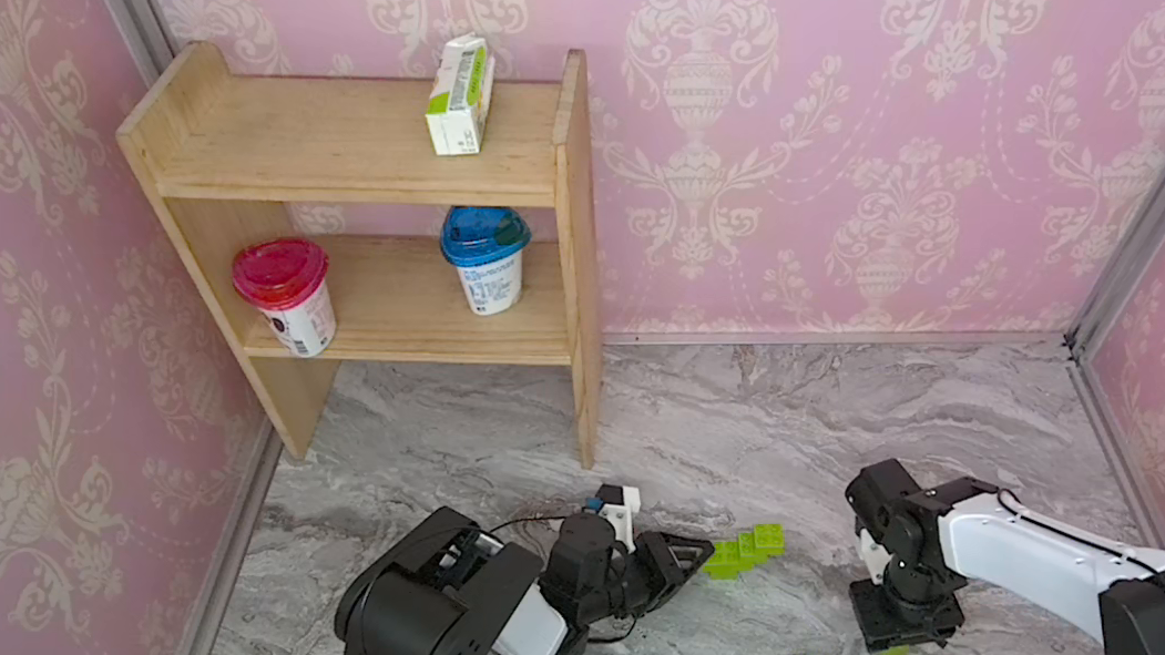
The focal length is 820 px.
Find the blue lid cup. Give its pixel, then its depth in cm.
(486, 243), 88.9 cm
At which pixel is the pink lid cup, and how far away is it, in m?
(287, 279), 0.838 m
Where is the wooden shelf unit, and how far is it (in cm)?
(316, 223), 110.7 cm
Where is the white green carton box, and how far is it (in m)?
(458, 108), 0.762 m
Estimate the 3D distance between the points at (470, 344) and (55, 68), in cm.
46.3
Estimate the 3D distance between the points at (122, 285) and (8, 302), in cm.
15.8
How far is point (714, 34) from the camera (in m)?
0.907
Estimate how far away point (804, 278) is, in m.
1.184
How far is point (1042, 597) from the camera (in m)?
0.589
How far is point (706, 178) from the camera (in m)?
1.051
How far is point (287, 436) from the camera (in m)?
1.054
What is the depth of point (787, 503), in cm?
105.0
